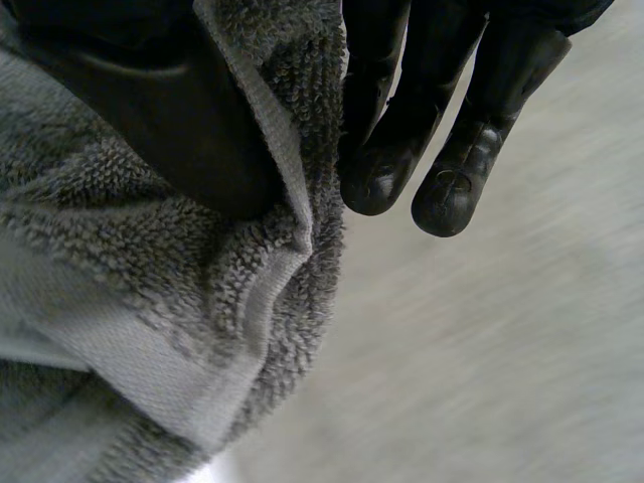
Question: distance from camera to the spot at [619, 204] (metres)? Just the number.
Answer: 0.50

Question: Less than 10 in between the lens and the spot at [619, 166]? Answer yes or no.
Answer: No

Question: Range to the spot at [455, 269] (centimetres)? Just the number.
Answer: 53

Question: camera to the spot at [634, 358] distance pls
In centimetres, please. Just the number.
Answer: 48

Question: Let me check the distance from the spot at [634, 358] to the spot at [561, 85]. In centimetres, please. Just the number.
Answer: 36

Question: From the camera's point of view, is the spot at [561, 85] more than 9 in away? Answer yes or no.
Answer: Yes

